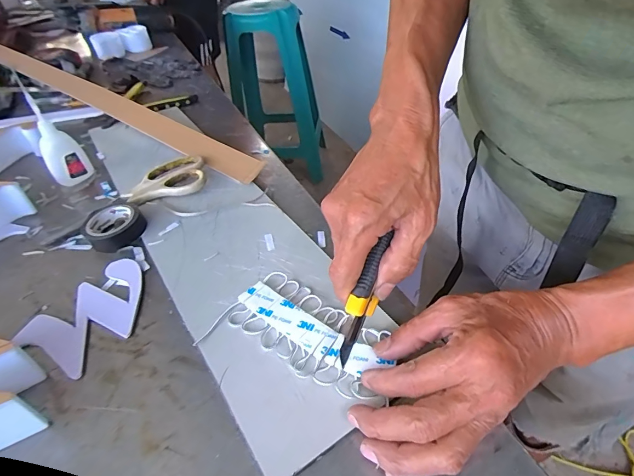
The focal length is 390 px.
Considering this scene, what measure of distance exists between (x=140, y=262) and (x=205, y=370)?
0.15 meters

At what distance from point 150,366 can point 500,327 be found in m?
0.26

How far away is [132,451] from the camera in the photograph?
0.27 metres

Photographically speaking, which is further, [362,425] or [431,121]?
[431,121]

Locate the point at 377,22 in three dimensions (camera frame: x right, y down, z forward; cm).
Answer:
(31.6, -109.6, 195.8)

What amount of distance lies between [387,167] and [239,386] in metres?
0.19

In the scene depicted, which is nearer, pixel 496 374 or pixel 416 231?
pixel 496 374

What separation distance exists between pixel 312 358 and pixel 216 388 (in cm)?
7.3

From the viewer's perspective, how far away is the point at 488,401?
0.21 m

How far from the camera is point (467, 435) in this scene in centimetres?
21.5

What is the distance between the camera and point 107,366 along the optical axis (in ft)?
1.05

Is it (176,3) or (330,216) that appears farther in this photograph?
(176,3)

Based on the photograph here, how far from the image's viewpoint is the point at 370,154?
27.4 centimetres

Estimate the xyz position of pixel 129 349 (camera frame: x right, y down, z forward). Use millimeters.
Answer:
(-150, 90, 331)

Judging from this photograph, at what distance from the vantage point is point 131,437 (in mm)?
276

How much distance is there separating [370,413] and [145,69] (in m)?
0.83

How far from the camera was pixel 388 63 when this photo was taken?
302 millimetres

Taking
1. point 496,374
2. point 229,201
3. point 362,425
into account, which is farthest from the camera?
point 229,201

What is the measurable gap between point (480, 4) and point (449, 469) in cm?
31.3

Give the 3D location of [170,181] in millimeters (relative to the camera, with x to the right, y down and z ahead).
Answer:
(-174, -68, 486)

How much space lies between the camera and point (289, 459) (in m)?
0.25

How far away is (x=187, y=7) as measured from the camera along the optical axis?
4.343 ft

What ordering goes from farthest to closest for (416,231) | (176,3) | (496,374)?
1. (176,3)
2. (416,231)
3. (496,374)
